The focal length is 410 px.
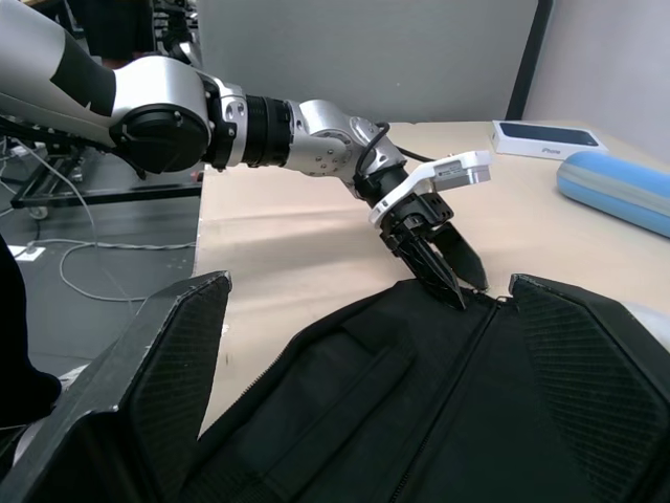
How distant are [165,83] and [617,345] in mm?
300

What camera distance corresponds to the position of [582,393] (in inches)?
2.94

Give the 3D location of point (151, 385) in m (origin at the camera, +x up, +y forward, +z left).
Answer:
(-0.020, 0.062, 0.029)

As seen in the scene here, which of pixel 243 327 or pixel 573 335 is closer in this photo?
pixel 573 335

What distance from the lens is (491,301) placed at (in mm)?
379

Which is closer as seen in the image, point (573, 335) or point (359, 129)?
point (573, 335)

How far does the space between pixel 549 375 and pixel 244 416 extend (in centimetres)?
23.0

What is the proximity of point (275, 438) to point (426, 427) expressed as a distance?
0.100 m

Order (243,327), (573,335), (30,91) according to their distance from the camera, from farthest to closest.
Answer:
1. (243,327)
2. (30,91)
3. (573,335)

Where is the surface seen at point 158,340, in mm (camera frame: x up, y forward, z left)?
(-14, 66, 29)

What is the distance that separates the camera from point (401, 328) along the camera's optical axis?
34.7 centimetres

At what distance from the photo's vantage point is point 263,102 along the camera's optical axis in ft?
1.110

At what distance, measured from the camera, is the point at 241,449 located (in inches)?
10.04

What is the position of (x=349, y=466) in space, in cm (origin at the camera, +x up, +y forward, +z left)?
(-13.1, 25.1, -0.6)

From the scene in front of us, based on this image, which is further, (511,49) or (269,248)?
(511,49)

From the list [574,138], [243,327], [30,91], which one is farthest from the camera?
[574,138]

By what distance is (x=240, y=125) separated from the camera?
32.3cm

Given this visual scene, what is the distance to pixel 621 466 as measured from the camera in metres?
0.064

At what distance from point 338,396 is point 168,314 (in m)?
0.239

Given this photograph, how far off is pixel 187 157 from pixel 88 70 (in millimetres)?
81

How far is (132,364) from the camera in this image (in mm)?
62

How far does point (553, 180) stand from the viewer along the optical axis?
0.626 m

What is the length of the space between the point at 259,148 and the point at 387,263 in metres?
0.173
